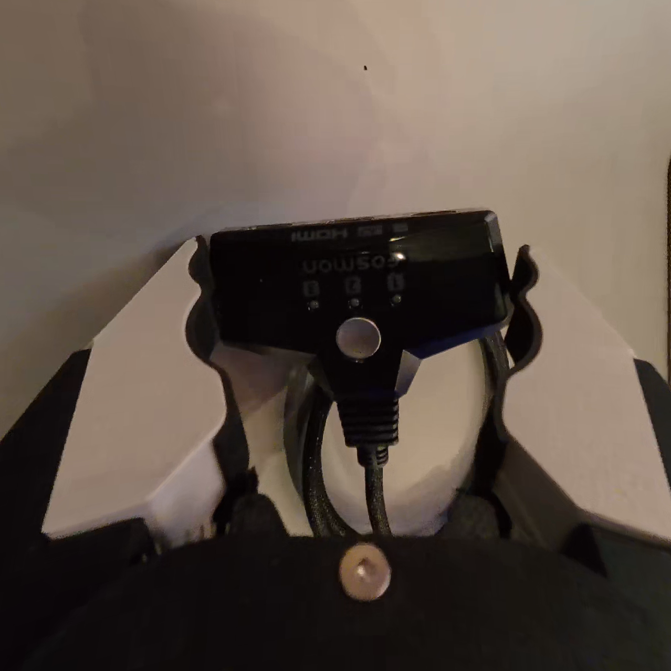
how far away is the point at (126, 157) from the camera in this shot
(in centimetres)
around 13.3cm
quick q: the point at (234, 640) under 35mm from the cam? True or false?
false
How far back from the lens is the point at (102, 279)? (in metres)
around 0.138m
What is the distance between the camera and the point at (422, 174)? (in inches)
around 7.5in
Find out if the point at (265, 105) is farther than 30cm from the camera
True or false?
false
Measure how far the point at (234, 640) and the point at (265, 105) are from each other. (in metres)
around 0.155m
